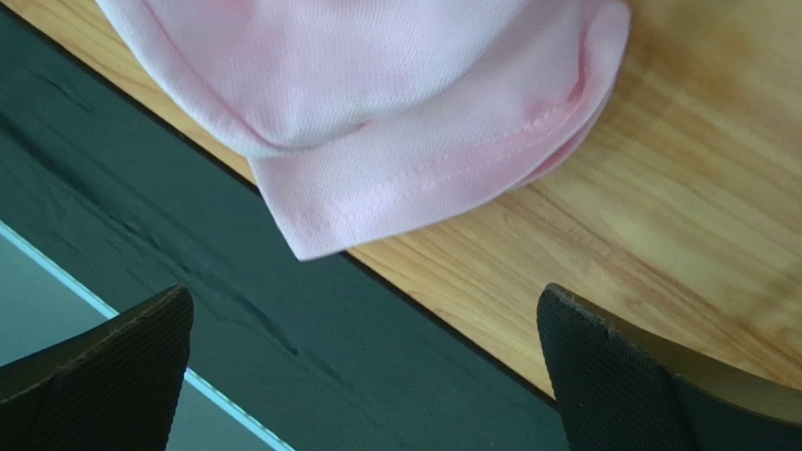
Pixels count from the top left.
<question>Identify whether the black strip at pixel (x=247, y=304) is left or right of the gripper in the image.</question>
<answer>left</answer>
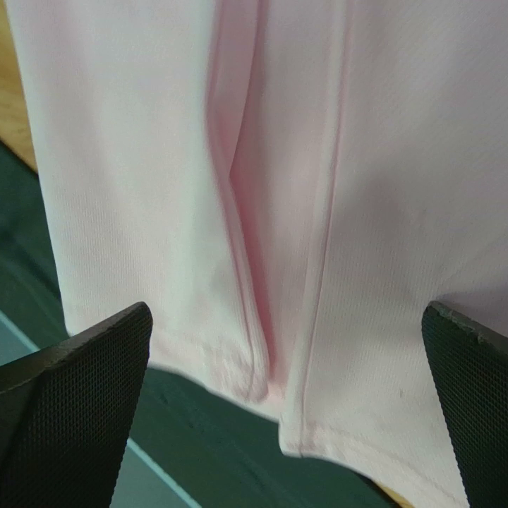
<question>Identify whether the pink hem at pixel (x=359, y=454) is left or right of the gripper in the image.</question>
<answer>right</answer>
